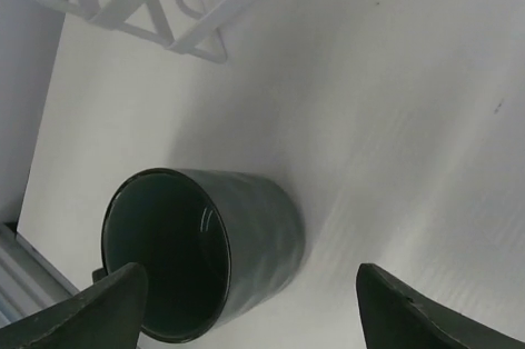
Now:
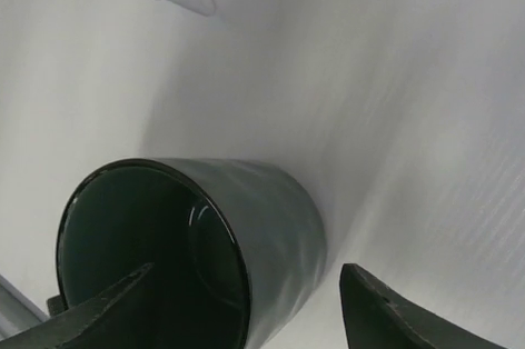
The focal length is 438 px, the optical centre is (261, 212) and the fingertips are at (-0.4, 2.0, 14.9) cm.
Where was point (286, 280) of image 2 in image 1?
[263, 260]
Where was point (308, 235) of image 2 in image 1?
[286, 226]
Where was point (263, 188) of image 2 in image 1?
[252, 193]
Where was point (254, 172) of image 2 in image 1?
[248, 183]
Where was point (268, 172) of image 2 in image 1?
[259, 182]
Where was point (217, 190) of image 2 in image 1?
[216, 193]
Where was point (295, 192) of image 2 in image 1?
[278, 196]
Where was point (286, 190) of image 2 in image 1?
[271, 195]
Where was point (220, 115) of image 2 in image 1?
[228, 138]
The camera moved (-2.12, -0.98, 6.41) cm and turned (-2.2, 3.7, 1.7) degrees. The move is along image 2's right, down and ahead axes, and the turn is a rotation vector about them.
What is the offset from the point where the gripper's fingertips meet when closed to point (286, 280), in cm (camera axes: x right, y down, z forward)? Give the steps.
Match in image 1: (263, 260)
Lens distortion: small
With the camera's turn undone = (263, 260) rotated by (2.2, -3.7, -1.7) degrees = (236, 243)
Disparity in x = 236 − 286 = -50 px
Pixels from centre = 236 − 261 = -25 px
Depth = (focal length × move right − pixels from centre × move ahead) / disparity = (438 × (-2.12) − (-25) × 6.41) / (-50) = (-928.56 − (-160.25)) / (-50) = -768.31 / (-50) = 15.4 cm
Right of the camera = (x − centre x) × depth / focal length = (286 − 261) × 15.4 / 438 = 0.9 cm
Down from the camera = (y − centre y) × depth / focal length = (280 − 212) × 15.4 / 438 = 2.4 cm
Offset = (right, down, depth) − fingertips = (0.9, 2.4, 15.4) − (-0.4, 2.0, 14.9) = (1.3, 0.4, 0.5) cm
If I closed now, would that point be between the fingertips? yes
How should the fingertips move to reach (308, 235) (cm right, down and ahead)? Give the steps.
Match in image 1: (286, 226)
Lens distortion: small
With the camera's turn undone = (286, 226) rotated by (2.2, -3.7, -1.7) degrees = (258, 209)
Disparity in x = 258 − 308 = -50 px
Pixels from centre = 258 − 261 = -3 px
Depth = (focal length × move right − pixels from centre × move ahead) / disparity = (438 × (-2.12) − (-3) × 6.41) / (-50) = (-928.56 − (-19.23)) / (-50) = -909.33 / (-50) = 18.2 cm
Right of the camera = (x − centre x) × depth / focal length = (308 − 261) × 18.2 / 438 = 2.0 cm
Down from the camera = (y − centre y) × depth / focal length = (235 − 212) × 18.2 / 438 = 1.0 cm
Offset = (right, down, depth) − fingertips = (2.0, 1.0, 18.2) − (-0.4, 2.0, 14.9) = (2.4, -1.0, 3.3) cm
If I closed now, would that point be between the fingertips? no
